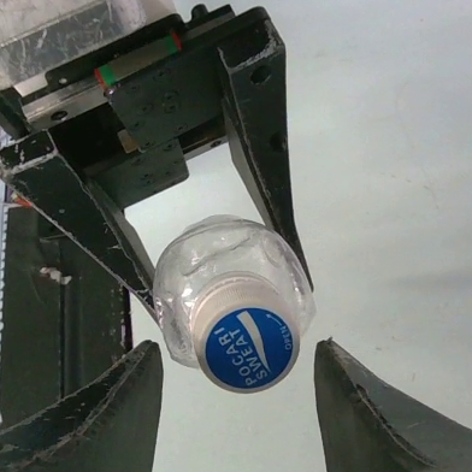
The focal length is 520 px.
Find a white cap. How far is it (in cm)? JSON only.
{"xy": [243, 325], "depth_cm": 14.1}
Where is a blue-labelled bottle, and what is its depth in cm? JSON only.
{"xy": [232, 293], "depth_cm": 14.5}
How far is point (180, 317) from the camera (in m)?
0.199
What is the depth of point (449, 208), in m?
0.506
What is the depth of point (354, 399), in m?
0.097
